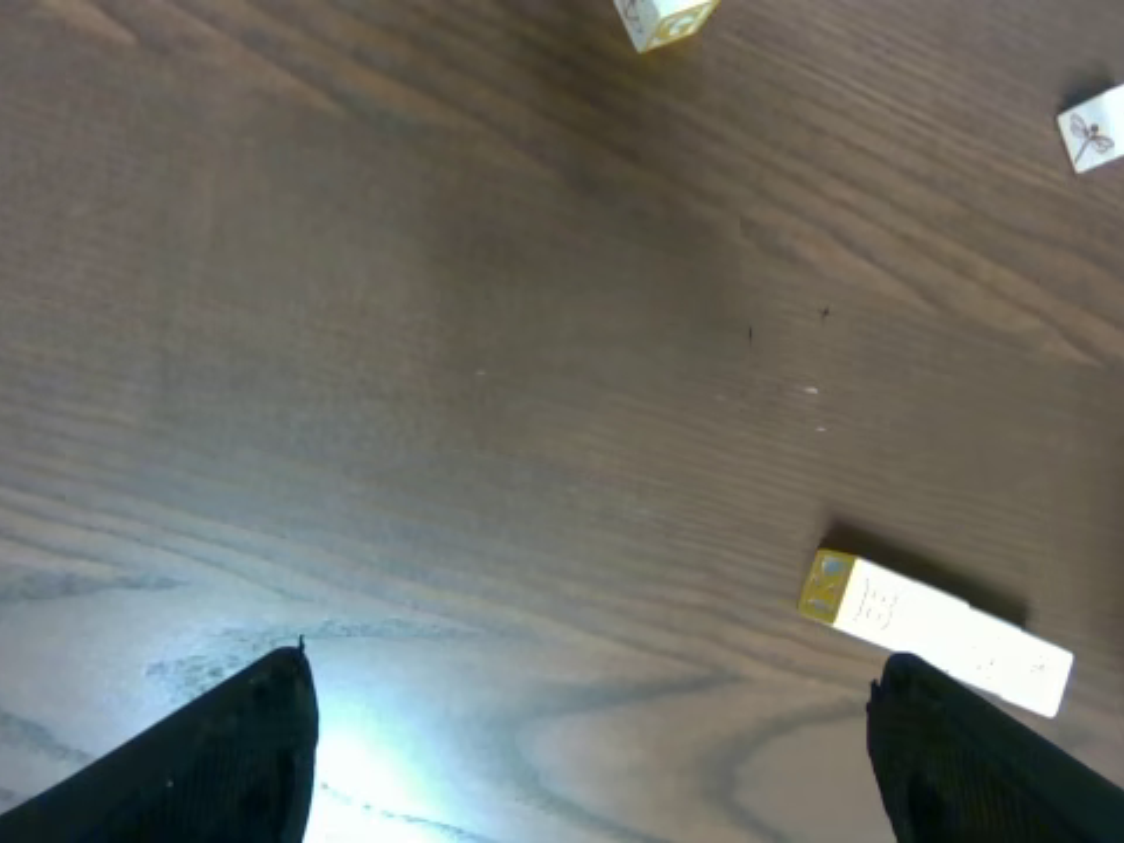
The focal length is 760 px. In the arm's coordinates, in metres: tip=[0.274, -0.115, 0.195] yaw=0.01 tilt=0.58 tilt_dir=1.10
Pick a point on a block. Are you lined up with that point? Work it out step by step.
Block: pixel (1113, 125)
Where the gripper would land: (437, 537)
Error right in the picture ≈ 0.298 m
Error up in the picture ≈ 0.188 m
Picture right, in the arm's axes = (cos(yaw), sin(yaw)) = (cos(0.01), sin(0.01)) = (1.000, 0.010)
Picture up, in the arm's axes = (-sin(yaw), cos(yaw)) = (-0.010, 1.000)
Move = error right × picture right + error up × picture up = 0.298 × (1.000, 0.010) + 0.188 × (-0.010, 1.000) = (0.296, 0.191) m
New position = tip + move = (0.274, -0.115) + (0.296, 0.191) = (0.570, 0.076) m
Length of the move = √(0.296² + 0.191²) = 0.352 m
Lined up (within 0.02 m)? 0.352 ≥ 0.02, so no
